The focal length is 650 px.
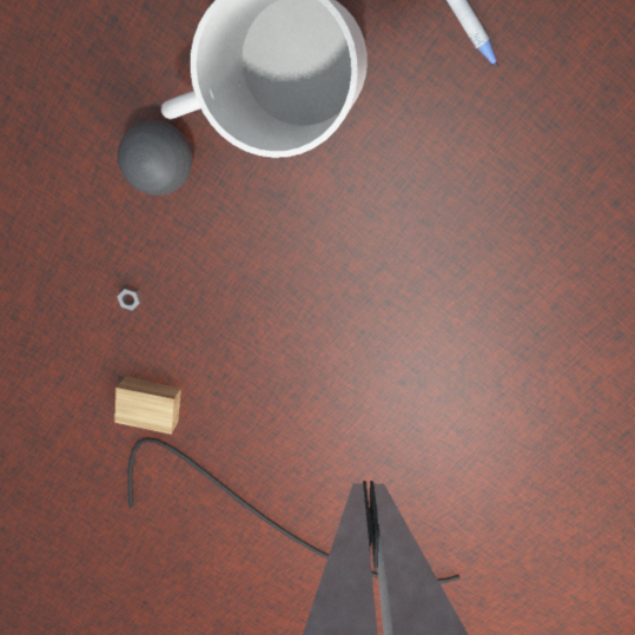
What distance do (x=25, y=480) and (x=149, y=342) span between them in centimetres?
20.5

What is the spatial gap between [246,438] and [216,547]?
0.131m

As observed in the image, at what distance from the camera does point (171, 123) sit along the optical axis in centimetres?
46.4

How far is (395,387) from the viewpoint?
0.529 metres

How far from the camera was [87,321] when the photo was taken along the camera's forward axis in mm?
537

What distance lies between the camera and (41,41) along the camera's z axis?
45.1 centimetres

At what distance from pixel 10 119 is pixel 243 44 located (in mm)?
186

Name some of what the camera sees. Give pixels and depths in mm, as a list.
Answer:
- ball (154, 157): 425 mm
- nut (126, 302): 521 mm
- mug (275, 67): 437 mm
- block (147, 404): 541 mm
- pen (468, 20): 407 mm

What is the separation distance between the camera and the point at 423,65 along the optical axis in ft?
1.409

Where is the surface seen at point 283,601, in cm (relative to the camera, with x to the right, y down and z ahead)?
(-3.4, 28.0, 63.9)

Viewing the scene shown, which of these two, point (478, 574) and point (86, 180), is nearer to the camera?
point (86, 180)

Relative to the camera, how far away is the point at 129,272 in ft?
1.689

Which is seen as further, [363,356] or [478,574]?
[478,574]

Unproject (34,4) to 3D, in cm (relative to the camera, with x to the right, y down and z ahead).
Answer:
(-19.3, -21.4, 44.2)

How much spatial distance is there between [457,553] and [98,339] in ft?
1.216

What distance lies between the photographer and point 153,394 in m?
0.538

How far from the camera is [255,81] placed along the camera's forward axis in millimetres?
442

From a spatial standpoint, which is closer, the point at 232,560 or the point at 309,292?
the point at 309,292
